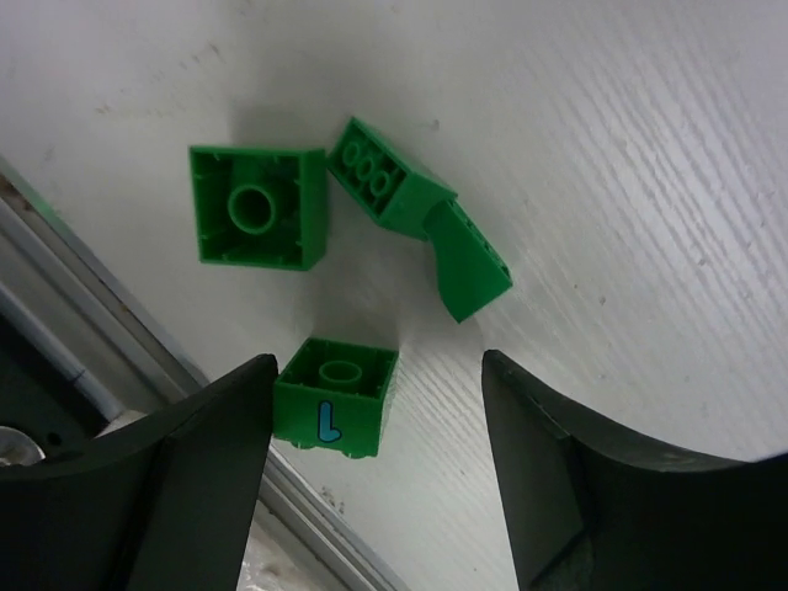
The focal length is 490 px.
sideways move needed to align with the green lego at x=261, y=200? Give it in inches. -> left 1.3 inches
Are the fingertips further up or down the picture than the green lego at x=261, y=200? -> down
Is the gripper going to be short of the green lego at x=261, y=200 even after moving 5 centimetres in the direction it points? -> no
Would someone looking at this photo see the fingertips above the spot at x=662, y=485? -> yes
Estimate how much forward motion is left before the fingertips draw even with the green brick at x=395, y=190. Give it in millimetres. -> roughly 18 millimetres
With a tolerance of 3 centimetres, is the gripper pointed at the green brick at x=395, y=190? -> no
